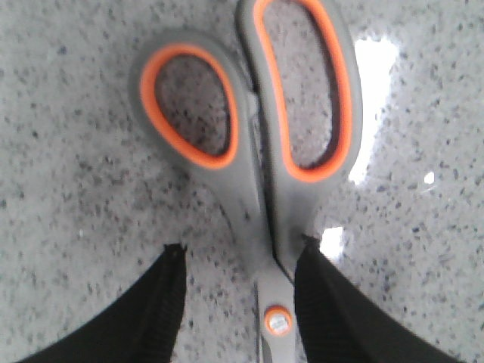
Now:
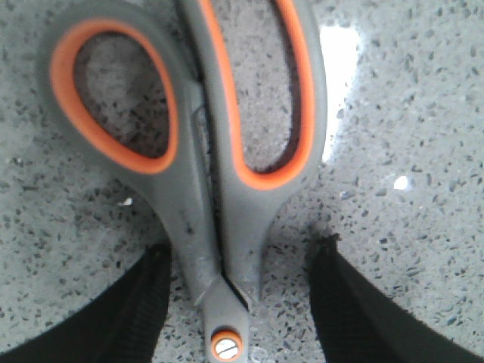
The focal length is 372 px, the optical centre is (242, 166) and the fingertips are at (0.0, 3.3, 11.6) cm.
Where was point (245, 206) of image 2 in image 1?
[293, 197]
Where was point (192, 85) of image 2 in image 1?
[249, 94]
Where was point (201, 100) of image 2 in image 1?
[256, 107]
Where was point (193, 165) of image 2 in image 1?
[249, 162]
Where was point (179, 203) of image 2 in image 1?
[238, 194]
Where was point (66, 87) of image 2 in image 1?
[151, 99]
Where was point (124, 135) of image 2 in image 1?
[192, 138]
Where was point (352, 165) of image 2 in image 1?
[386, 162]
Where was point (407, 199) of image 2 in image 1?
[436, 192]
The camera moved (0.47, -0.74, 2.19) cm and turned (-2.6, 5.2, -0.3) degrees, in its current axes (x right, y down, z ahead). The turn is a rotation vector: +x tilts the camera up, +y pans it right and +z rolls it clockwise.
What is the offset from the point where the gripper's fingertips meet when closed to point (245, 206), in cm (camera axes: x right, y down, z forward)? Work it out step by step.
In image 1: (293, 197)
Lens distortion: small
Without the rotation = (293, 197) rotated by (2.6, -5.2, 0.3) degrees = (259, 180)
Disparity in y = 180 − 206 = -26 px
Pixels from centre = 180 − 166 = 14 px
Depth = (focal length × move down − pixels from centre × move ahead) / disparity = (372 × (-0.74) − 14 × 2.19) / (-26) = (-275.28 − 30.66) / (-26) = -305.94 / (-26) = 11.8 cm
Right of the camera = (x − centre x) × depth / focal length = (245 − 242) × 11.8 / 372 = 0.1 cm
Down from the camera = (y − centre y) × depth / focal length = (206 − 166) × 11.8 / 372 = 1.3 cm
From the fingertips = (right, down, depth) − fingertips = (0.1, 1.3, 11.8) − (0.0, 3.3, 11.6) = (0.1, -2.0, 0.2) cm
If I closed now, would that point be between the fingertips? no
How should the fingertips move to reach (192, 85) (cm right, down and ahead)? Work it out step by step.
In image 1: (249, 94)
Lens distortion: small
Without the rotation = (249, 94) rotated by (2.6, -5.2, 0.3) degrees = (216, 76)
Disparity in x = 216 − 192 = 24 px
Pixels from centre = 216 − 242 = -26 px
Depth = (focal length × move right − pixels from centre × move ahead) / disparity = (372 × 0.47 − (-26) × 2.19) / 24 = (174.84 − (-56.94)) / 24 = 231.78 / 24 = 9.7 cm
Right of the camera = (x − centre x) × depth / focal length = (192 − 242) × 9.7 / 372 = -1.3 cm
Down from the camera = (y − centre y) × depth / focal length = (85 − 166) × 9.7 / 372 = -2.1 cm
From the fingertips = (right, down, depth) − fingertips = (-1.3, -2.1, 9.7) − (0.0, 3.3, 11.6) = (-1.3, -5.4, -1.9) cm
If I closed now, would that point be between the fingertips? no
